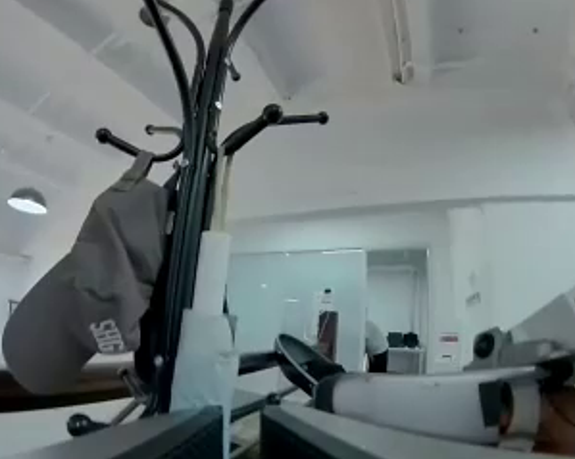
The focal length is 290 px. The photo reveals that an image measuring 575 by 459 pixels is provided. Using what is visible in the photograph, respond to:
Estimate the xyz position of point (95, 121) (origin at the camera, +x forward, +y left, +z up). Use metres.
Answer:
(3.082, 2.352, 1.433)

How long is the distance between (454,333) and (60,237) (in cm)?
636.4

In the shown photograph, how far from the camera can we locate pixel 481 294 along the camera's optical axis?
7.259 feet

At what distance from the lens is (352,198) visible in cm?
244.9

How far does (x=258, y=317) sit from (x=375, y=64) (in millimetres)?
3596

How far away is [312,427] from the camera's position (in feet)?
0.264

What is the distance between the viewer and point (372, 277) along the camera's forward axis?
15.062ft

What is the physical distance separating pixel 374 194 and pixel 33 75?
367.3 cm

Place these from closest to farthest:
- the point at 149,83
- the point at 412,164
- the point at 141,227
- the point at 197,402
1. the point at 197,402
2. the point at 141,227
3. the point at 412,164
4. the point at 149,83

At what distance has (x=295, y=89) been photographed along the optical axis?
3.018m

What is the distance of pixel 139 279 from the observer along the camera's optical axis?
26.8cm

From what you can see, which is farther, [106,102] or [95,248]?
[106,102]

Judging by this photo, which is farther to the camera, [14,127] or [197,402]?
[14,127]

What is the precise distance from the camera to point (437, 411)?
0.318ft

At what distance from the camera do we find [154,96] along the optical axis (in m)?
3.015

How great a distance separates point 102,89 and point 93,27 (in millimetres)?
767

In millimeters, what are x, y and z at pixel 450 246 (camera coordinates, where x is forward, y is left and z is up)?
(3627, -2135, -188)

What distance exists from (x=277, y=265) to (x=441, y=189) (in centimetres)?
278.6

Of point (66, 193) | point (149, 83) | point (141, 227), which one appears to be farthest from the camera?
point (66, 193)

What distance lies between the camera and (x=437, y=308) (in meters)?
3.358

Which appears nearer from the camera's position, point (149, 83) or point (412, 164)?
point (412, 164)

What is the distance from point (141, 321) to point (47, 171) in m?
4.984

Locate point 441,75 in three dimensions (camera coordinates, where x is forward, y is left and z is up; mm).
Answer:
(2487, -1448, 1435)
